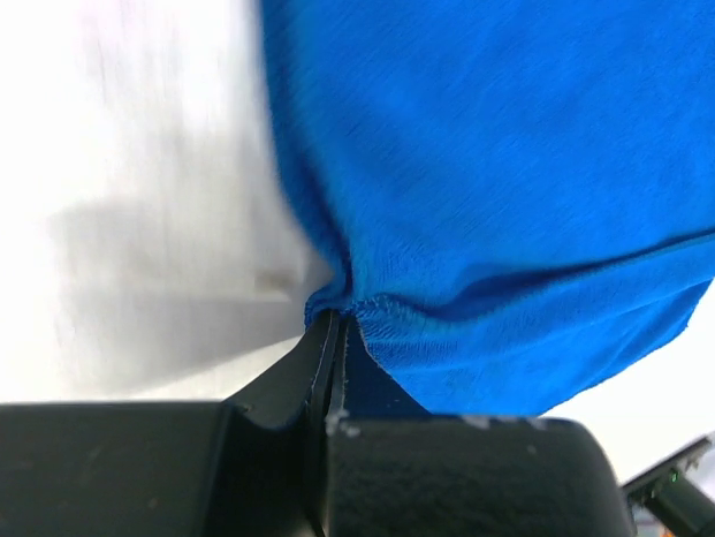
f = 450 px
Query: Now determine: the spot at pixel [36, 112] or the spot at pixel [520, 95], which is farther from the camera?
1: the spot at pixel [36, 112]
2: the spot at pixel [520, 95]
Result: 2
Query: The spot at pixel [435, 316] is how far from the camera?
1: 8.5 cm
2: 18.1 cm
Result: 2
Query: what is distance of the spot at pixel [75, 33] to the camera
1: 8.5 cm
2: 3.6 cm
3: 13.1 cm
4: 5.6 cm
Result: 1
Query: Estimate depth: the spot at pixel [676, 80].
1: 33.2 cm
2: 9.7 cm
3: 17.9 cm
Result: 3
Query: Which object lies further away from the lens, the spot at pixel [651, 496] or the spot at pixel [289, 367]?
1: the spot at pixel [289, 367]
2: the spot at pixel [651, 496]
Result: 2
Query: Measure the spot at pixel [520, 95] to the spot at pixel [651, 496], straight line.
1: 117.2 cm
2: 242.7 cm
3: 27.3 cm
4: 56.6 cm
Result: 4
